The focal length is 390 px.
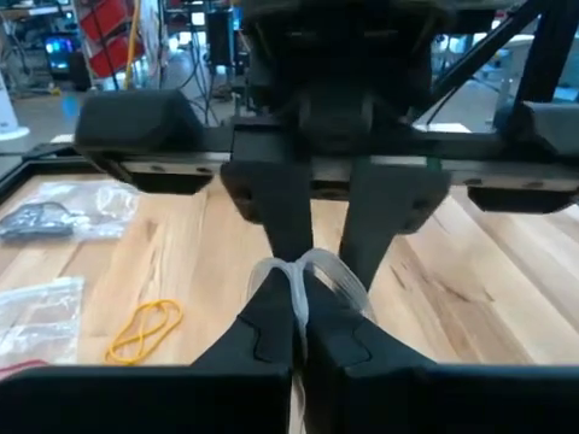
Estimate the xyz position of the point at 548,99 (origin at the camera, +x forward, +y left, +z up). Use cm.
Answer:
(57.2, -35.8, 16.3)

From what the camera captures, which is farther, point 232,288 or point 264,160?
point 232,288

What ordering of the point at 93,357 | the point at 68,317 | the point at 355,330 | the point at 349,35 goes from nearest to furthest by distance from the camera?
the point at 355,330
the point at 349,35
the point at 93,357
the point at 68,317

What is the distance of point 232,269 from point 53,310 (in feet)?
0.533

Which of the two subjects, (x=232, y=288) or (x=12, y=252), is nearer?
(x=232, y=288)

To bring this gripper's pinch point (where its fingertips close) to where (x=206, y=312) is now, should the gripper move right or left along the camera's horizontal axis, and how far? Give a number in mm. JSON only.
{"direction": "left", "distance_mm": 71}

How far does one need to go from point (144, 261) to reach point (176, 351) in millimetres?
128

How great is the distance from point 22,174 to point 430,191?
599mm

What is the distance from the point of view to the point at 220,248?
408 millimetres

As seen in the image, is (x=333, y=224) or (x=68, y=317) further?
(x=333, y=224)

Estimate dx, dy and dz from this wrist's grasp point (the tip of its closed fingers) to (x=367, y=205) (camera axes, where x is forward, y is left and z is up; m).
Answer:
(0.019, -0.024, 0.024)

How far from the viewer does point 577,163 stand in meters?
0.136

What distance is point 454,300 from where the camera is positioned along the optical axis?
0.349 m

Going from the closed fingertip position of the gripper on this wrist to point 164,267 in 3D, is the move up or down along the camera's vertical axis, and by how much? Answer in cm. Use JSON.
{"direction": "down", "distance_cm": 2.9}

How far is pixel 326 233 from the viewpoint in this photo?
43.8cm

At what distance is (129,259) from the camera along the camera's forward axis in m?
0.388

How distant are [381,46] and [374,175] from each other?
42 mm

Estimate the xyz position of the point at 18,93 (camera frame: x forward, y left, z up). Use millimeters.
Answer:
(4036, 2972, 1360)

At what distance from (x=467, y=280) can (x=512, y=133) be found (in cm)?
26.6

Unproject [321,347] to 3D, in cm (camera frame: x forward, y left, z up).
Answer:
(6.9, -0.6, -2.3)

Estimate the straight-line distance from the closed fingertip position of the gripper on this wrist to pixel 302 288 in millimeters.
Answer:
20

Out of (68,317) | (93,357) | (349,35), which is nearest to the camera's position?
(349,35)

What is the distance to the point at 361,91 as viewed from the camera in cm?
13.2

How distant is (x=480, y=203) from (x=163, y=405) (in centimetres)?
16.7

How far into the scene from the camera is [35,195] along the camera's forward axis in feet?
1.645

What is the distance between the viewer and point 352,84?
132 millimetres

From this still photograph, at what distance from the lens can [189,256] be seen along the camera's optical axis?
396 mm
